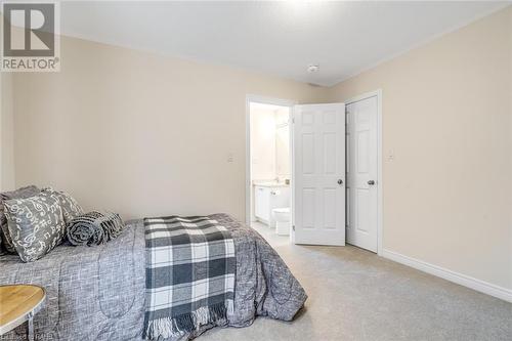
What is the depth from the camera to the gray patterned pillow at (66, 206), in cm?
190.0
